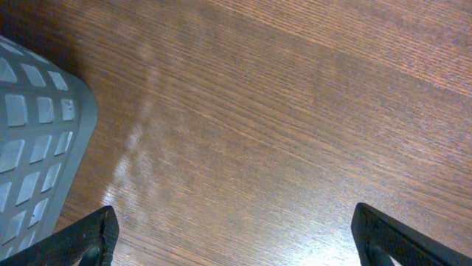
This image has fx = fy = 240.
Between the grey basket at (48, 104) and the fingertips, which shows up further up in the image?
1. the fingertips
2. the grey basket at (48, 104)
2. the grey basket at (48, 104)
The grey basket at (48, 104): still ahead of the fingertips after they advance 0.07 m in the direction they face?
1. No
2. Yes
2. Yes
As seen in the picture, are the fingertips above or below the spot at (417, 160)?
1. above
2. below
2. below
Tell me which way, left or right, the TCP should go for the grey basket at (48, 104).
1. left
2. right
1. left
